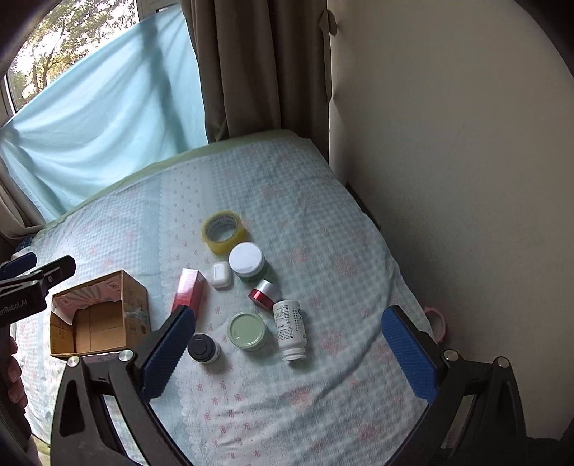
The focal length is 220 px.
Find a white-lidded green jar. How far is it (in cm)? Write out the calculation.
Position in the image: (248, 263)
Edges: (233, 270), (263, 254)
Size in pixels = √((263 − 233)² + (270 − 254)²) = 34 px
Physical size ≈ 6.6 cm
Distance from the camera = focal length × physical size / size in pixels = 220 × 6.6 / 34 = 42.7 cm
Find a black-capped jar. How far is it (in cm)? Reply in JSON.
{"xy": [202, 348], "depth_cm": 34.0}
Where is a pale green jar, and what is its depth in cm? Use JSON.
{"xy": [248, 330], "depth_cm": 36.5}
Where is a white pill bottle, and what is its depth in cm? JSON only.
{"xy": [290, 328], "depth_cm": 35.5}
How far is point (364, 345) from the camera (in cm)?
35.6
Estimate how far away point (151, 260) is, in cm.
48.7
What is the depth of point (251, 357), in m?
0.37
